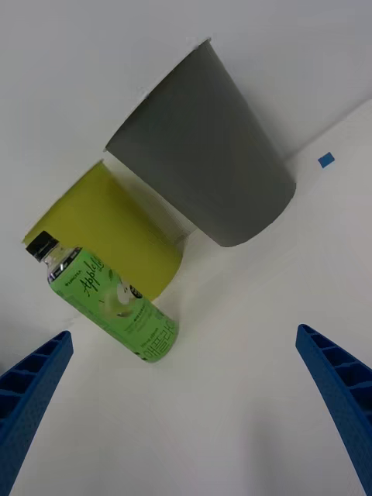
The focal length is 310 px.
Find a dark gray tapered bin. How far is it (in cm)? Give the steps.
Location: (197, 138)
Edges: (153, 90), (278, 215)
Span in pixels = sqrt((278 - 153)**2 + (215 - 90)**2) = 177 px
Actual span ~ 22.7 cm
Depth = focal length * actual span / span in pixels = 310 * 22.7 / 177 = 39.8 cm
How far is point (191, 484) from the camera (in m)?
0.23
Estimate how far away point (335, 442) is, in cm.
17.7
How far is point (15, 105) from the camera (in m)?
0.55
